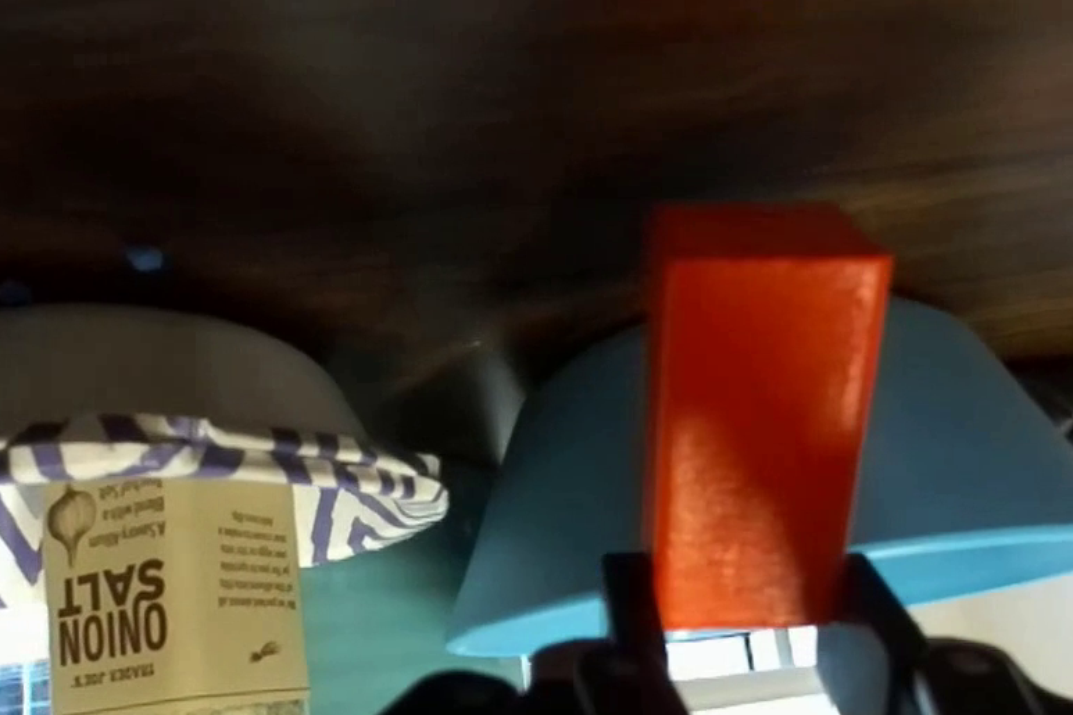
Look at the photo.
Prompt: How long is the red block in actual size (inches)? Digits only.
Response: 2.6

Prompt: How far into the scene is the red block, counting from the camera (inches)? Digits only.
Response: 5.5

Prompt: How wide is the red block where the fingers would close on it (inches)? Digits only.
Response: 1.3

